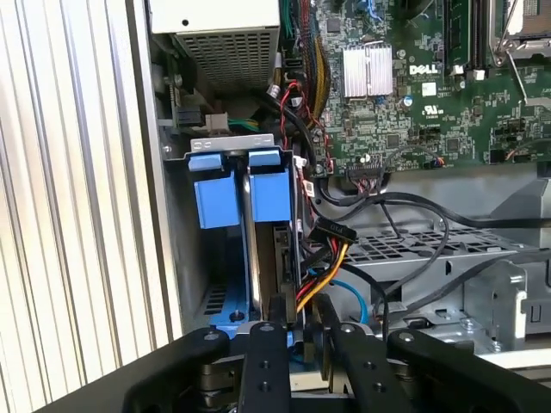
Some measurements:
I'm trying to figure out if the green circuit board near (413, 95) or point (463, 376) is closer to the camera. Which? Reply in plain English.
Weighing the green circuit board near (413, 95) against point (463, 376) for camera distance, the nearer is point (463, 376).
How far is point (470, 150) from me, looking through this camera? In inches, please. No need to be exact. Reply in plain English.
In this image, the depth of point (470, 150) is roughly 13 inches.
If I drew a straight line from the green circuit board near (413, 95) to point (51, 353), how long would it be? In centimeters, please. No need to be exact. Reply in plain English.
In the real scene, the green circuit board near (413, 95) and point (51, 353) are separated by 46 centimeters, point to point.
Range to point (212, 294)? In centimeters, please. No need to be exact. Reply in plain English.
The distance from the camera to point (212, 294) is 28 centimeters.
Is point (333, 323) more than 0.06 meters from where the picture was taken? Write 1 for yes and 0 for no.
1
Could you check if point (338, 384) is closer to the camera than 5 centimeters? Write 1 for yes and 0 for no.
0
